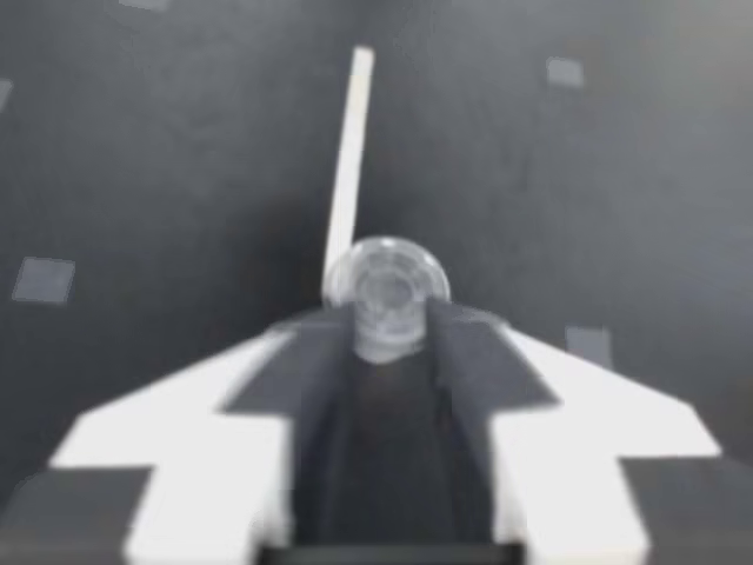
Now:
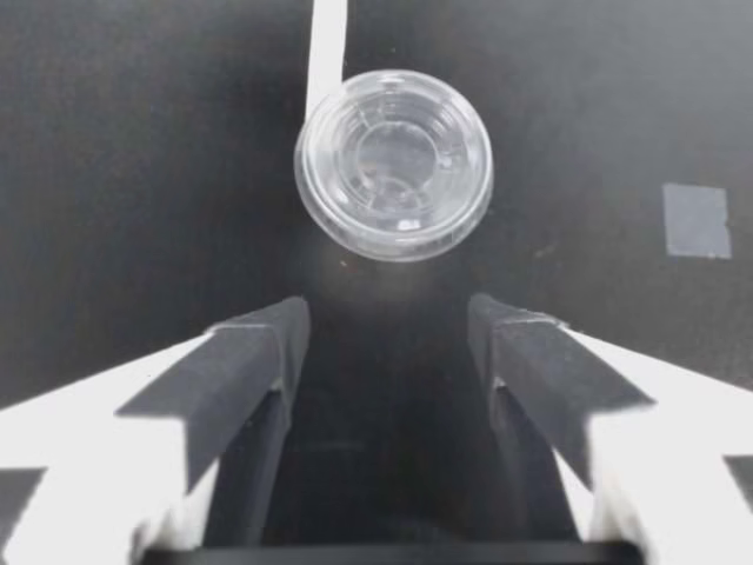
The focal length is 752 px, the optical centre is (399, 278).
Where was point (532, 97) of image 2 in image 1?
[475, 263]
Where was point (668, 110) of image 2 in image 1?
[569, 276]
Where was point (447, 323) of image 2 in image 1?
[414, 410]
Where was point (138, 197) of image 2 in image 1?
[201, 315]
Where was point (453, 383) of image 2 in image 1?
[417, 451]
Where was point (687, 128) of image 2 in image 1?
[582, 289]
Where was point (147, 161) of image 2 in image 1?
[209, 292]
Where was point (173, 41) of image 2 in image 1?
[231, 216]
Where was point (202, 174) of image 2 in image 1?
[247, 303]
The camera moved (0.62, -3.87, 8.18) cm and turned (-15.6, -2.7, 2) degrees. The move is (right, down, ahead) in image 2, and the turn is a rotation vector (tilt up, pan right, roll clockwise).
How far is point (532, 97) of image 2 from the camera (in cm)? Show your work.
Match in image 1: (475, 263)
Lens distortion: small
With the camera's turn undone = (475, 263) rotated by (15.6, 2.7, -2) degrees = (511, 48)
Shift in y = 48 − 97 = -49 px
Pixels from centre = 48 − 278 = -230 px
Depth = (focal length × move down − pixels from centre × move ahead) / shift = (752 × (-3.87) − (-230) × 8.18) / (-49) = (-2910.24 − (-1881.4)) / (-49) = -1028.84 / (-49) = 21.0 cm
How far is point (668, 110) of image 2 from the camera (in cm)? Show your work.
Match in image 1: (569, 276)
Lens distortion: small
With the camera's turn undone = (569, 276) rotated by (15.6, 2.7, -2) degrees = (611, 58)
Shift in x = 611 − 668 = -57 px
Pixels from centre = 611 − 399 = 212 px
Depth = (focal length × move right − pixels from centre × move ahead) / shift = (752 × 0.62 − 212 × 8.18) / (-57) = (466.24 − 1734.16) / (-57) = -1267.92 / (-57) = 22.2 cm
